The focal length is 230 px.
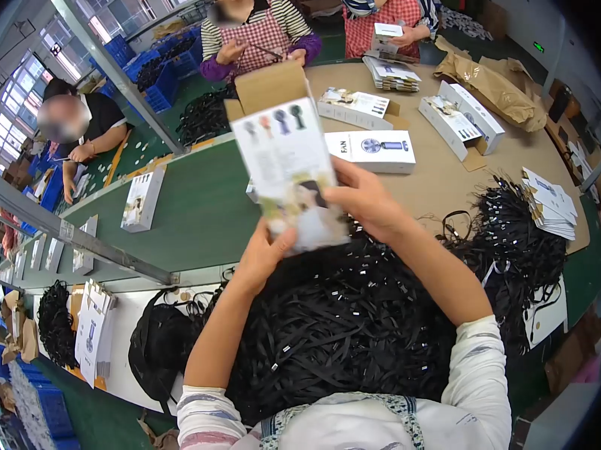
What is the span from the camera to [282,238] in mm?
292

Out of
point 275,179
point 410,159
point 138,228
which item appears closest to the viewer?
point 275,179

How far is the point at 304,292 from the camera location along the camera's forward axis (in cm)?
36.9

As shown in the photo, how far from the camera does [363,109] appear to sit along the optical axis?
55.6 centimetres

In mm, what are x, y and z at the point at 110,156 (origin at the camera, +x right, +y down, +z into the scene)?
(-1048, -399, 924)

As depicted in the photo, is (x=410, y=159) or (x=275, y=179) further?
(x=410, y=159)

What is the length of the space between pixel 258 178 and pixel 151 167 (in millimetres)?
684

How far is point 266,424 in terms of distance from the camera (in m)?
0.241

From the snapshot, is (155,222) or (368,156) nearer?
(368,156)

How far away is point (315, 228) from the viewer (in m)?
0.293

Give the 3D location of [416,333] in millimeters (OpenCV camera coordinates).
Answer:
(189, 170, 306)

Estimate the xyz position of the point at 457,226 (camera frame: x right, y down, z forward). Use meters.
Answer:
(0.361, 0.000, 0.440)

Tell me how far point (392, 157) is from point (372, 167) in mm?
53

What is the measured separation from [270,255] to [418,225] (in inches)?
7.39

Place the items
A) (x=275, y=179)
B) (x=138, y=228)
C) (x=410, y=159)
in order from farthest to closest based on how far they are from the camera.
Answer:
1. (x=138, y=228)
2. (x=410, y=159)
3. (x=275, y=179)

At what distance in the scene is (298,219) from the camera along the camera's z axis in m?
0.291

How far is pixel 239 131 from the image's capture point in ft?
0.817

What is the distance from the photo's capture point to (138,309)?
0.503 m

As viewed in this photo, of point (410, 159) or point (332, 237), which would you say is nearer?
point (332, 237)

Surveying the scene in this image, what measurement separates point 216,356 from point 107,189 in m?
0.952

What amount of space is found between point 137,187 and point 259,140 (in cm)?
61.3

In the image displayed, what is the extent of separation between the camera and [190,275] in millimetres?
510

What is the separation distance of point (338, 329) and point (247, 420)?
302 millimetres
